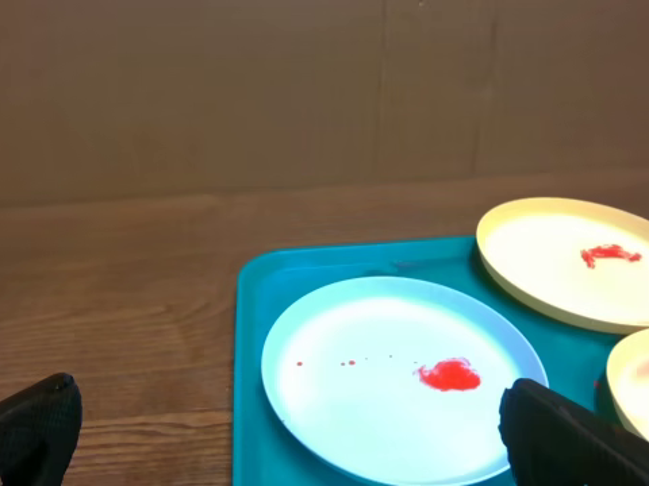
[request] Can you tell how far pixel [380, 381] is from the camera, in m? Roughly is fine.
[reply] 0.31 meters
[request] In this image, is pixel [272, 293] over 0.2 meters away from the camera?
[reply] yes
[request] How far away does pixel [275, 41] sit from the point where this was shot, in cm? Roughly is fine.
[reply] 53 centimeters
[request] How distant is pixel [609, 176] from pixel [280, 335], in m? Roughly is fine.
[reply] 0.56 meters
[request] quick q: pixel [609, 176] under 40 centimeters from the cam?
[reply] no
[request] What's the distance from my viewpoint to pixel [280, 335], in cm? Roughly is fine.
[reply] 33 centimeters
